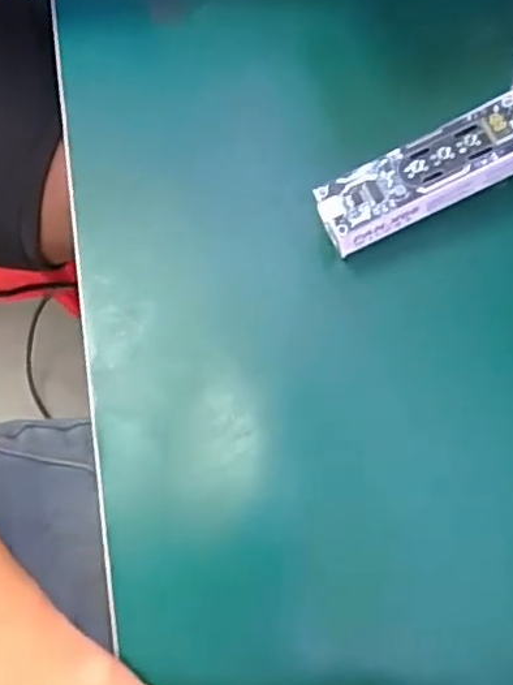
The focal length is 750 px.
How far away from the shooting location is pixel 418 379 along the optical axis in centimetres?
39.3

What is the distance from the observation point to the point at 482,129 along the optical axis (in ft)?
0.99

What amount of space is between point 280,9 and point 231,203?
0.342 feet

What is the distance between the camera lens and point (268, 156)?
0.40 meters

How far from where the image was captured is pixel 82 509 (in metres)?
0.44

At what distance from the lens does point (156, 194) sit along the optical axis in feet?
1.34

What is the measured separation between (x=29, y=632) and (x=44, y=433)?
0.788 feet

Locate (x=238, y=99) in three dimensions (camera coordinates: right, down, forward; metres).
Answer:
(-0.009, -0.131, 0.396)

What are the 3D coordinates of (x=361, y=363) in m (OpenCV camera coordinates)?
(0.056, 0.011, 0.405)

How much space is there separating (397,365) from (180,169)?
15.8 cm

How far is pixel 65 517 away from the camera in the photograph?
43.8 centimetres

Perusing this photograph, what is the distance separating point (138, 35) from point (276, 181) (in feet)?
0.35

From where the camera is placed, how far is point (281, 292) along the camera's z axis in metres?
0.41

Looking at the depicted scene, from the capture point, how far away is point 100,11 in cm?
38.6

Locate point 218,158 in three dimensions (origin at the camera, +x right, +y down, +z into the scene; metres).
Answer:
(-0.021, -0.101, 0.403)

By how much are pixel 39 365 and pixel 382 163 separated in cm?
85.9

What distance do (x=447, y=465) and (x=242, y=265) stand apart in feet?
0.49

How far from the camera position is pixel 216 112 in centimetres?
39.9
